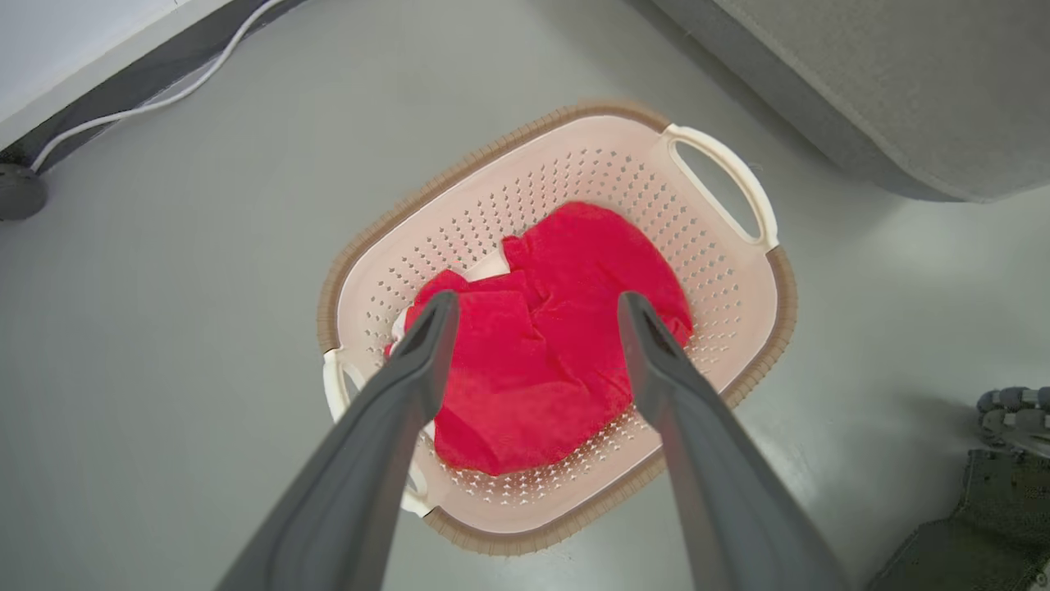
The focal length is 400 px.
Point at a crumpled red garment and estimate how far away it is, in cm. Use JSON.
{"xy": [550, 345], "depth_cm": 34.4}
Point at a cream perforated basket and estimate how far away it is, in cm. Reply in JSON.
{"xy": [574, 156], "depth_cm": 32.1}
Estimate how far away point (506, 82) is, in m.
0.44
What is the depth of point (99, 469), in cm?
32.6
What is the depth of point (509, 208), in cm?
33.6
